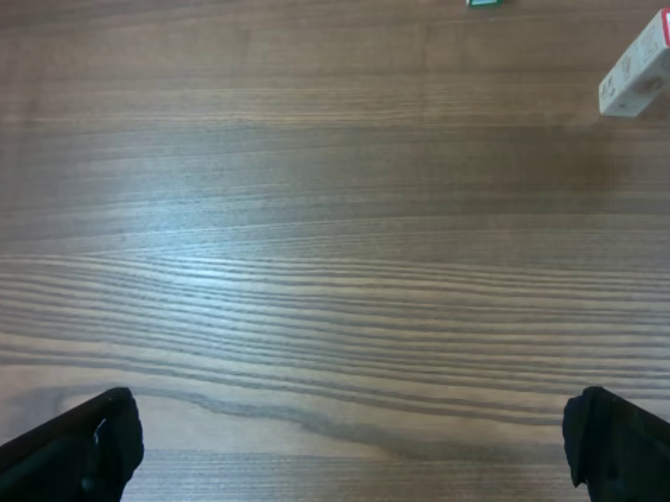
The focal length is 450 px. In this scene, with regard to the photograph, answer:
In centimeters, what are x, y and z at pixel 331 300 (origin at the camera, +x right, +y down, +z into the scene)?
(-0.2, 4.0, 36.5)

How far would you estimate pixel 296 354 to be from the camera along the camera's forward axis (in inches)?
14.15

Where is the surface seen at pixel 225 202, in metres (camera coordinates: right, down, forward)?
(-0.093, -0.041, 0.394)

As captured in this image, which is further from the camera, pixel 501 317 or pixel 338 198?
pixel 338 198

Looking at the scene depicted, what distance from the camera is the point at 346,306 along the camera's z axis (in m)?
0.362

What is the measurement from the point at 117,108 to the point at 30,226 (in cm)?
13.2

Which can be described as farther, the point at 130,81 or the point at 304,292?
the point at 130,81

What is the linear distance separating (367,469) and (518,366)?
0.137 meters

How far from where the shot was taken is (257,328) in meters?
0.368

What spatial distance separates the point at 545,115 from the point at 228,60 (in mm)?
288

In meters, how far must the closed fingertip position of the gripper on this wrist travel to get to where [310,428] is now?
0.272

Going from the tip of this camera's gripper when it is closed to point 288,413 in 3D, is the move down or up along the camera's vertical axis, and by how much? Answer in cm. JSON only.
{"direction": "down", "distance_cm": 9.1}

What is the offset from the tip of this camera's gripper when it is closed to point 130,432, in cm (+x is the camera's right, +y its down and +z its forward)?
(-4.7, 0.4, 0.1)

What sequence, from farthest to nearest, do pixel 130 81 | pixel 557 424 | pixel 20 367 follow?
pixel 130 81
pixel 20 367
pixel 557 424

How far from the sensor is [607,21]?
1.267 ft

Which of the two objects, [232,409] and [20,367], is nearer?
[232,409]

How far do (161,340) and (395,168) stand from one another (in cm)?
24.0

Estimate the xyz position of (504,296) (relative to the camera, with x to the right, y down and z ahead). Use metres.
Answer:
(0.133, 0.036, 0.348)

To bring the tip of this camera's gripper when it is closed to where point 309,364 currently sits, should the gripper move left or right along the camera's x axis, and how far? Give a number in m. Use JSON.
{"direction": "left", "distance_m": 0.024}

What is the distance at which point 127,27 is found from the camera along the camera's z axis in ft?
1.472

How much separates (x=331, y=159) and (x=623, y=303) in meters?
0.260

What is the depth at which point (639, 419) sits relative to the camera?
0.239 feet

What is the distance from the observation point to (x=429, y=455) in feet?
1.084

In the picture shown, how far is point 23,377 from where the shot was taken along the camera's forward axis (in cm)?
38.7

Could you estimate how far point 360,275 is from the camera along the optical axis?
1.200ft

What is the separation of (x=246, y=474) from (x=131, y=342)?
14.1cm

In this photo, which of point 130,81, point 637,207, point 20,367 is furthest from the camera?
point 130,81
